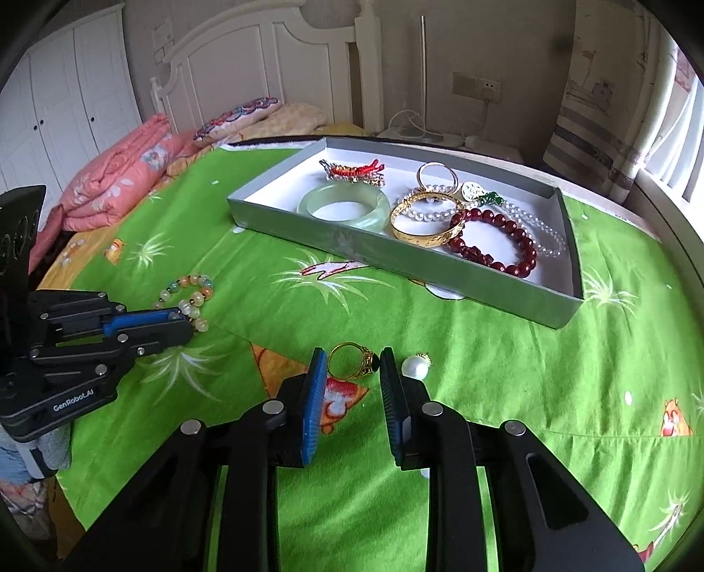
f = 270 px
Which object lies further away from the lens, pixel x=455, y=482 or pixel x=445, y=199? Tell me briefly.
Pixel x=445, y=199 is further.
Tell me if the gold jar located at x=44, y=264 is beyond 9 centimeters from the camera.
There isn't a gold jar in this view.
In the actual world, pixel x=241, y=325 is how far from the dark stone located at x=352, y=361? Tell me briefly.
Straight line: 7.7 centimeters.
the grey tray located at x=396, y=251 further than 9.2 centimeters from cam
Yes.
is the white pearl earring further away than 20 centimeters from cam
No.
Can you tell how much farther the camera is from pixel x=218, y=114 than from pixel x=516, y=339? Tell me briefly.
Roughly 95.3 centimeters.
